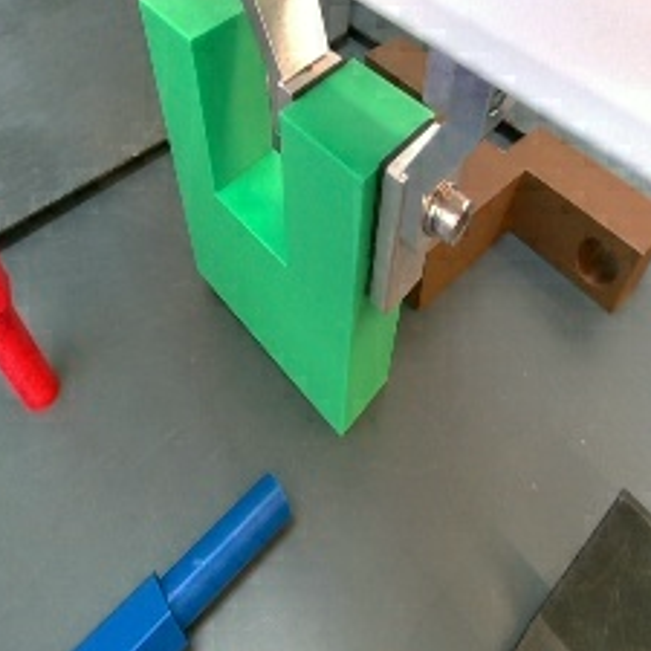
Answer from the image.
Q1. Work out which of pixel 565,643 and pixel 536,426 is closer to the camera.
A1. Pixel 565,643, it seems.

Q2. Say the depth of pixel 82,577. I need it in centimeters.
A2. 16.1 cm or so.

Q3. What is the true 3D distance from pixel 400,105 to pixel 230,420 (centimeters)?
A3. I get 11.6 cm.

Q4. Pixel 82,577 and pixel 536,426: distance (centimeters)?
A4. That's roughly 18.1 cm.

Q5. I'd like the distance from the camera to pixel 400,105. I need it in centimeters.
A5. The depth is 13.4 cm.

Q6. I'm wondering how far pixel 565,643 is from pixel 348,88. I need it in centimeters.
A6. About 14.6 cm apart.

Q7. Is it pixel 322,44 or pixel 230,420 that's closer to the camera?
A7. Pretty sure it's pixel 322,44.

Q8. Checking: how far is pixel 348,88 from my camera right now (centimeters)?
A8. It's about 13.8 cm away.

